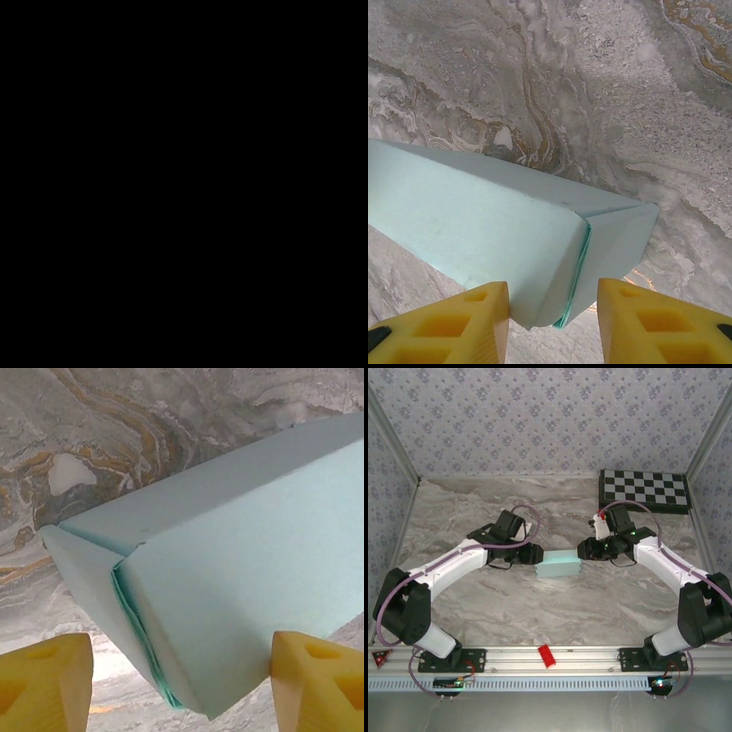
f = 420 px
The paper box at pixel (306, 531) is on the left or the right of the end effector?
right
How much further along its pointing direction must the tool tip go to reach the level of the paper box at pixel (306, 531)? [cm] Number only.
2.6
